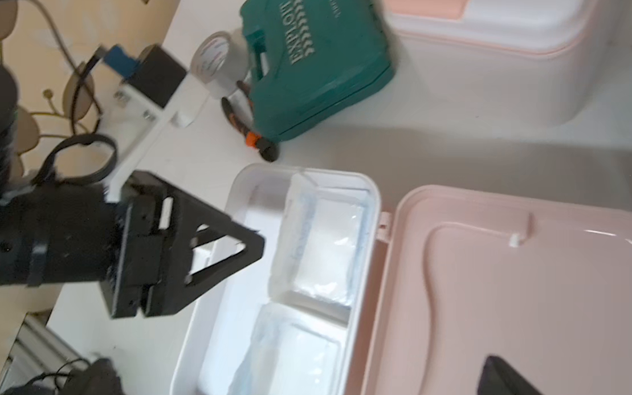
[request] Tell me the distance from the viewpoint to the point at (x=191, y=57). (in centimeters) Digits only.
[reply] 71.5
[request] Of the point at (x=573, y=153) and the point at (x=325, y=44), which sits deeper in the scene?
[reply] point at (x=325, y=44)
[request] distance camera the point at (x=242, y=112)
(in centimeters) Digits only.
[reply] 59.0
[request] What's the camera's distance to the point at (x=418, y=370), in centimeters? Digits only.
[reply] 29.0
[request] At what distance from the camera does the point at (x=35, y=25) appear, in centimeters? Digits only.
[reply] 65.7
[request] What's the camera depth reading for the point at (x=278, y=333), in centimeters? Digits only.
[reply] 32.5
